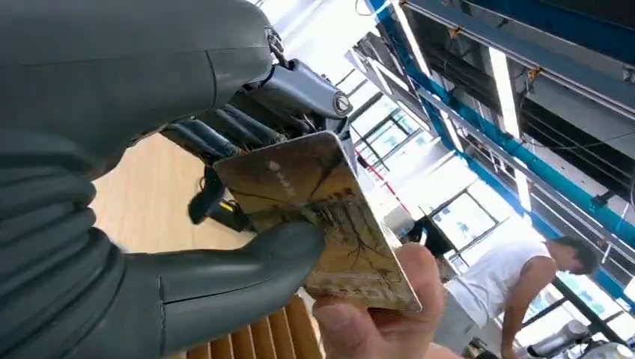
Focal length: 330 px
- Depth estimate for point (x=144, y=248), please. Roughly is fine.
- 0.46 m
